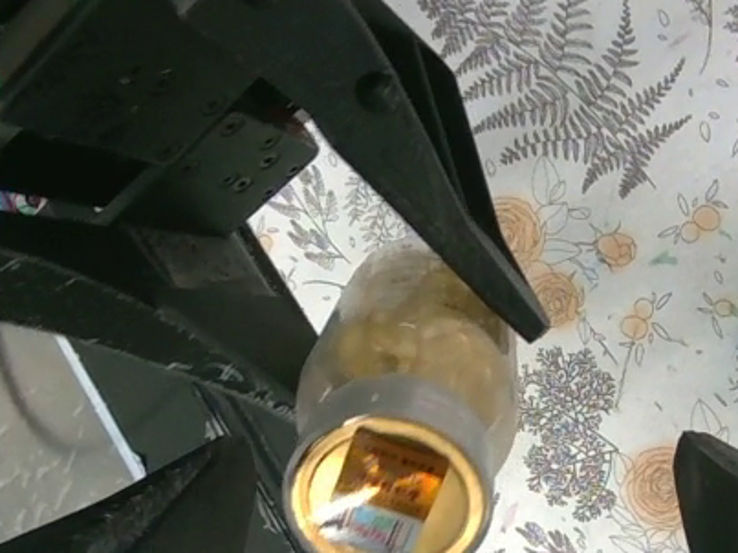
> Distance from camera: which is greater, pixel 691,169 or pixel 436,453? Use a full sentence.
Of pixel 691,169 and pixel 436,453, the one farther from the camera is pixel 691,169.
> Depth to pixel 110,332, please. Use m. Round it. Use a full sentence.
Along the camera's viewing axis, pixel 110,332 is 0.18 m out.
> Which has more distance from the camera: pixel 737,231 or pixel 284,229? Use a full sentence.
Measured from the camera, the farther of pixel 284,229 and pixel 737,231 is pixel 284,229.
